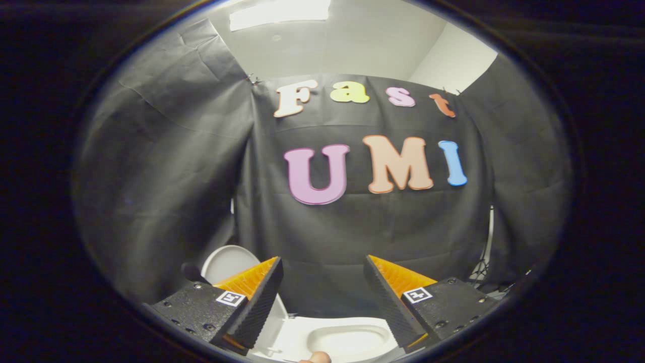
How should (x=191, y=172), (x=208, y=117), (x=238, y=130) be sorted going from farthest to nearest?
1. (x=238, y=130)
2. (x=208, y=117)
3. (x=191, y=172)

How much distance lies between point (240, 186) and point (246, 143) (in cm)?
27.3

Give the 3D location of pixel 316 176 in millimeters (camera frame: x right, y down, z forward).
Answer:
(-46, -45, 706)

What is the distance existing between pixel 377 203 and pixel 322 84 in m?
0.91

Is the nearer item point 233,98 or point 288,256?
point 288,256

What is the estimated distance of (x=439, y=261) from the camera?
56.1 centimetres

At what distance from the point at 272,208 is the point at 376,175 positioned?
48.1 cm

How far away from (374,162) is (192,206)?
2.513 ft

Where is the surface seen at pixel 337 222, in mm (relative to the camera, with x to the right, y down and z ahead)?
(43, 174, 645)

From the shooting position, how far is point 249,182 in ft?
2.27

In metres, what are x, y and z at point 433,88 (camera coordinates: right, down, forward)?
(0.901, -0.939, 0.890)

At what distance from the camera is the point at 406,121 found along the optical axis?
2.541 ft

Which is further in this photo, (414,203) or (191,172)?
(414,203)

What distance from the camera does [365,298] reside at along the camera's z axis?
21.10 inches

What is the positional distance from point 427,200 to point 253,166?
2.792 ft

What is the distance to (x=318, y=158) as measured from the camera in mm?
726

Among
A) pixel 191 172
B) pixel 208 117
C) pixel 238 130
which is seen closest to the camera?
pixel 191 172

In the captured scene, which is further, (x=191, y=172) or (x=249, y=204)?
(x=249, y=204)

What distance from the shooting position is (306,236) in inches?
24.99

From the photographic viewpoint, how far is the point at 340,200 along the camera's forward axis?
2.195 ft

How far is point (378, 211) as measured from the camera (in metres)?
0.65

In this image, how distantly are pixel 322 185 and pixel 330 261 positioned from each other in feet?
1.22

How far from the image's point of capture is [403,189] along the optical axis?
2.195 ft
